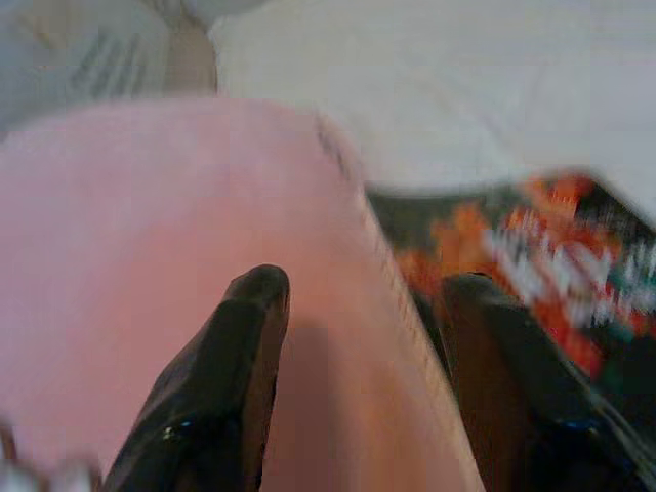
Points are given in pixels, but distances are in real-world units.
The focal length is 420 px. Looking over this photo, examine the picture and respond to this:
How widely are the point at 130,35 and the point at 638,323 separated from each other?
669mm

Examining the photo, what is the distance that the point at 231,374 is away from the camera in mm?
62

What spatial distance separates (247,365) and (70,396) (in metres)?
0.07

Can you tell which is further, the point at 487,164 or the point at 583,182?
the point at 487,164

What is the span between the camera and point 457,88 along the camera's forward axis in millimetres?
380

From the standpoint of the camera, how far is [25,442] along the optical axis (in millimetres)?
100

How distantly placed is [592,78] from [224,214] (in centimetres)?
30.1

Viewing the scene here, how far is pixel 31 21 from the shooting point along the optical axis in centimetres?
40.9

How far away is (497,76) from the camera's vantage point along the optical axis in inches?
14.32

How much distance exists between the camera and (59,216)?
0.524 ft

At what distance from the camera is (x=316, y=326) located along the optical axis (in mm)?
134

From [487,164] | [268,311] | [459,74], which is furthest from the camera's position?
[459,74]

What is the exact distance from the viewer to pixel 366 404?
4.69 inches

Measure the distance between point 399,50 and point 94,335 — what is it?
0.46 meters

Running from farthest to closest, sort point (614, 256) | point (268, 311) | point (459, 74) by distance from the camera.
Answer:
point (459, 74) > point (614, 256) > point (268, 311)

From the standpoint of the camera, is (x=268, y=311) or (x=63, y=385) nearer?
(x=268, y=311)

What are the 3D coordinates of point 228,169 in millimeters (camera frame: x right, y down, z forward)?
(-48, -36, 193)

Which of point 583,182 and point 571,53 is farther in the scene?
point 571,53

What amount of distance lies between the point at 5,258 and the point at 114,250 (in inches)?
1.42

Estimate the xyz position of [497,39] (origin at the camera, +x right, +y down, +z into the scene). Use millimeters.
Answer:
(161, -203, 401)

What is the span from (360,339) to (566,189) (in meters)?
0.17

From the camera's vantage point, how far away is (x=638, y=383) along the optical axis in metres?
0.15

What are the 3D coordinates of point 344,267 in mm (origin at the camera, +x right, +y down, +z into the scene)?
(5, 8, 163)
